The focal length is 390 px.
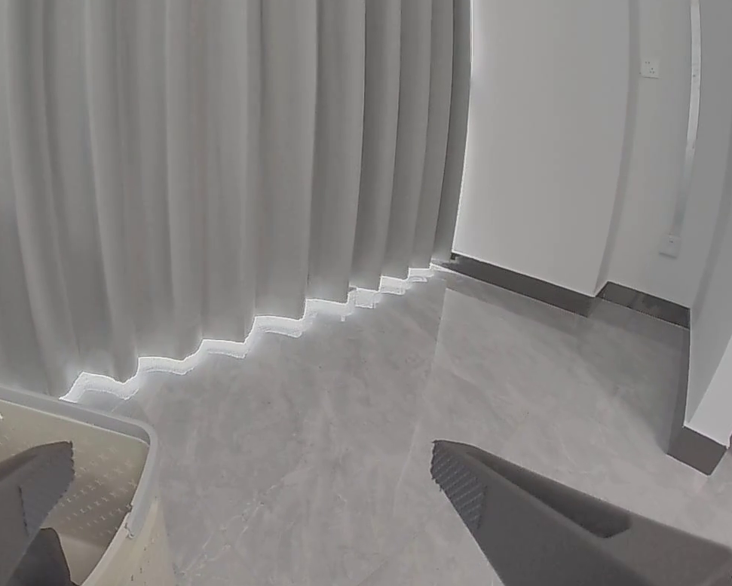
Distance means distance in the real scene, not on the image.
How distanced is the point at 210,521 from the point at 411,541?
1.224 feet

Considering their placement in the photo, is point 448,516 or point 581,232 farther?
point 581,232

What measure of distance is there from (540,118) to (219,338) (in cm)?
155.7

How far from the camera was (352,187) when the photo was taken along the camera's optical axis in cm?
132.6

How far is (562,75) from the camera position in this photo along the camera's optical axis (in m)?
1.455

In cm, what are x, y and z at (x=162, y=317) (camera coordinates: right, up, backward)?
(-55.0, -7.7, -97.9)

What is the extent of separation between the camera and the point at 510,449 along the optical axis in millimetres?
942

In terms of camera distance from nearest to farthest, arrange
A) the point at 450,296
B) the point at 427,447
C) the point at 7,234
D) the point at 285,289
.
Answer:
the point at 7,234 → the point at 427,447 → the point at 285,289 → the point at 450,296

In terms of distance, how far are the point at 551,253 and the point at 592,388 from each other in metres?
0.714

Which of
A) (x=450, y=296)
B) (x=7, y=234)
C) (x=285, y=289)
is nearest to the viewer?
(x=7, y=234)

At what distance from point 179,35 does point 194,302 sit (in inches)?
28.38

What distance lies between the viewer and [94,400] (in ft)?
2.806

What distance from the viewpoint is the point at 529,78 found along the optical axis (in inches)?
60.97

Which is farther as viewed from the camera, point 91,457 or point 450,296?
point 450,296

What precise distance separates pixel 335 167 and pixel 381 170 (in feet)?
0.721

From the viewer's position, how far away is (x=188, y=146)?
33.47 inches

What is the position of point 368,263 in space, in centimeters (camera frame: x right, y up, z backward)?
(1.1, 11.4, -155.9)

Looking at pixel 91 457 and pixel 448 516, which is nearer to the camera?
pixel 91 457

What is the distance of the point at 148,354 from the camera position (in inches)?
39.13

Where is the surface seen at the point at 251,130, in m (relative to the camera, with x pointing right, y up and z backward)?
(-0.290, 0.432, -0.953)

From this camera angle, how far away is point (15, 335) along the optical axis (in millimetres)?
696

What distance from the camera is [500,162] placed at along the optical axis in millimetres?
1765

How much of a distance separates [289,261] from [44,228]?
74.8cm
